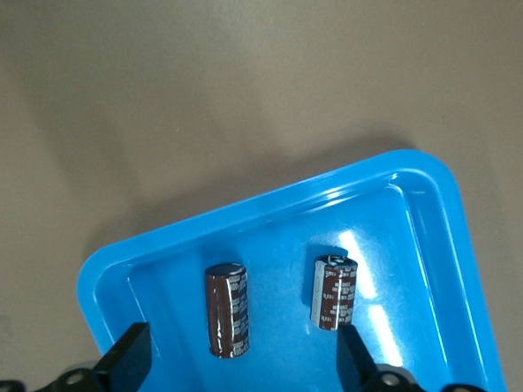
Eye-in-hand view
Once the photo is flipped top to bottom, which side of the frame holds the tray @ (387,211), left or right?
right
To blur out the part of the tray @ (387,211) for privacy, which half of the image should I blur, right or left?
right
